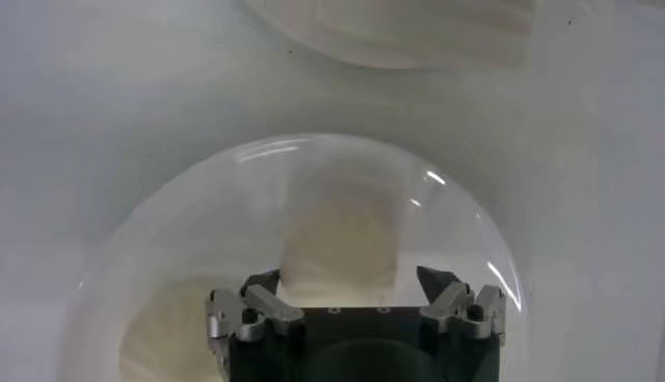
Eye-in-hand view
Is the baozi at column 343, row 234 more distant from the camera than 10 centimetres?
yes
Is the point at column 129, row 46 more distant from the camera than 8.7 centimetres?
yes
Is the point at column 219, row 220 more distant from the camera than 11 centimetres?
yes
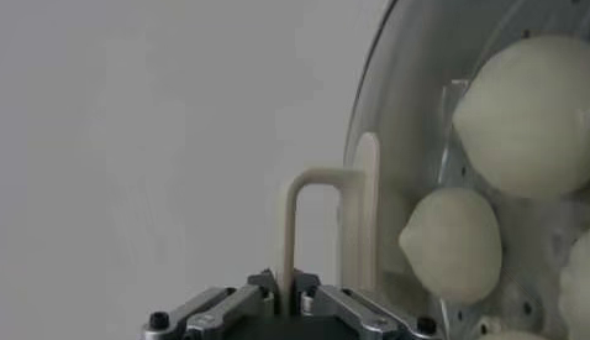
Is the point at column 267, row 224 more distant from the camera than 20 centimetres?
yes
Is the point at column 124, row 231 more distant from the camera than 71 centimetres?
no
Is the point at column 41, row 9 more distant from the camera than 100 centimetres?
no
